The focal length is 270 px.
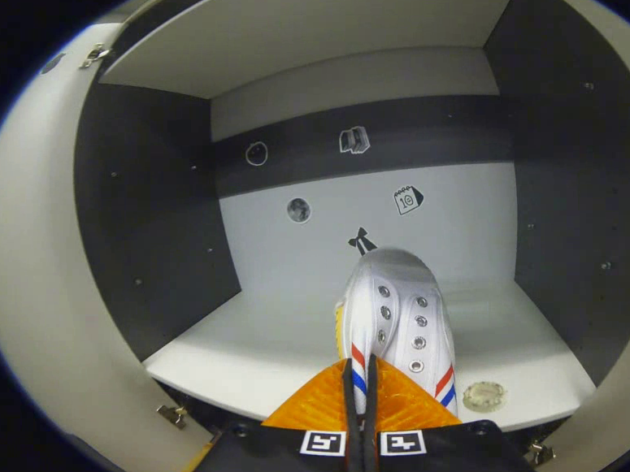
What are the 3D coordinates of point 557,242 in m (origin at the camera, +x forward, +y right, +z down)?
(0.179, 0.242, 0.003)

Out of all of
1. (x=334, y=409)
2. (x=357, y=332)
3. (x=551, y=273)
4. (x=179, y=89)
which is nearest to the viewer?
(x=334, y=409)

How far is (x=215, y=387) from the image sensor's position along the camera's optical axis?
0.21 meters

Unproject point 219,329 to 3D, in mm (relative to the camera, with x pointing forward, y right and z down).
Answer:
(343, -145, 151)

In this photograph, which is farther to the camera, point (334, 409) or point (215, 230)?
point (215, 230)

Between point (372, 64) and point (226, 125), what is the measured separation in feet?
0.88

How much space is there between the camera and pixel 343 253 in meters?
0.40

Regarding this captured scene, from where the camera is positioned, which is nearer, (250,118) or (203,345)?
(203,345)

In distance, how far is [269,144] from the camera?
15.42 inches

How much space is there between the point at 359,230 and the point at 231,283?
0.26 meters

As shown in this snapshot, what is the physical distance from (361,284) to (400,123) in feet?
0.93

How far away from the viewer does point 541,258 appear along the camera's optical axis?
21.9 cm

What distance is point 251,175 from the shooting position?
0.41 meters

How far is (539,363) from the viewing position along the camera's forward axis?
0.15 meters

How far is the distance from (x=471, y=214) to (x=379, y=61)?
0.30 metres

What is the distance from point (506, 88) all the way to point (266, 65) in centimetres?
35.3

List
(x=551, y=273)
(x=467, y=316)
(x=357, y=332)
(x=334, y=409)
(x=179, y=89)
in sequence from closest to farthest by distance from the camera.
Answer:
(x=334, y=409) → (x=357, y=332) → (x=551, y=273) → (x=467, y=316) → (x=179, y=89)

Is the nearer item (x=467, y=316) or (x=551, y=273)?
(x=551, y=273)

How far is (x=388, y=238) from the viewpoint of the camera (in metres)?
0.37

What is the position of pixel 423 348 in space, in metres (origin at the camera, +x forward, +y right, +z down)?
(0.129, 0.061, 0.074)

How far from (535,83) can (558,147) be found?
0.278 feet

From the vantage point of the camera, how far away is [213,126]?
0.42 metres

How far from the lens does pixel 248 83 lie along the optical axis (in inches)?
14.85
